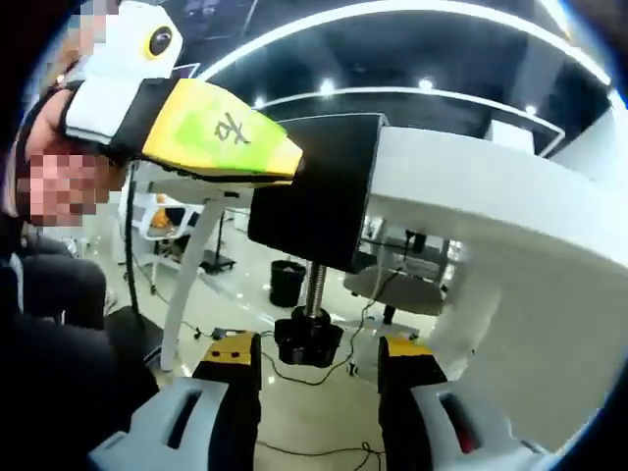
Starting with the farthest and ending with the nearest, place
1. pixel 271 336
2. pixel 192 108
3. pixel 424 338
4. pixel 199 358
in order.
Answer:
pixel 424 338 > pixel 271 336 > pixel 199 358 > pixel 192 108

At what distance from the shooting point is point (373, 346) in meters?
1.040

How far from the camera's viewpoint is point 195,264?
1.824ft

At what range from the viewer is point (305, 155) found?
69mm

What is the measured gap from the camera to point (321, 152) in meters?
0.067

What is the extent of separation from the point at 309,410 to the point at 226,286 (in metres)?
1.193

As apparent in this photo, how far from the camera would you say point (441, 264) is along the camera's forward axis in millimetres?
1078

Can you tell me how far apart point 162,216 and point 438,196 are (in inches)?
60.33

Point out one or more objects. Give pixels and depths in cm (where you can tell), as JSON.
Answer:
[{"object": "black knob", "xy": [310, 340], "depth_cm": 9.7}, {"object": "desk leg", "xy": [186, 285], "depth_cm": 54.9}, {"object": "black clamp fixture", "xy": [319, 190], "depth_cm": 6.8}, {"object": "black waste bin", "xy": [287, 284], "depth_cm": 137.5}, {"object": "white desk", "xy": [491, 236]}]

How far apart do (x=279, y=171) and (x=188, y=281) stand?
0.664 metres

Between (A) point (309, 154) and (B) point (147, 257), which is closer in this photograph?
(A) point (309, 154)

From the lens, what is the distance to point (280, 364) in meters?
0.801

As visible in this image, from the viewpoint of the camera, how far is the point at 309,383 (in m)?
0.719

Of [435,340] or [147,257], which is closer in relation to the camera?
[435,340]

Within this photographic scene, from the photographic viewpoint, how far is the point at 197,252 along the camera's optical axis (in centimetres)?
55.6

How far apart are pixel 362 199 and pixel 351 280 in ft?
3.117

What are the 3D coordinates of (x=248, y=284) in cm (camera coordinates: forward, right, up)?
(162.1, -62.1, -40.1)

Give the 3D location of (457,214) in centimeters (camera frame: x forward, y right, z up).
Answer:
(5.8, 4.4, 0.7)
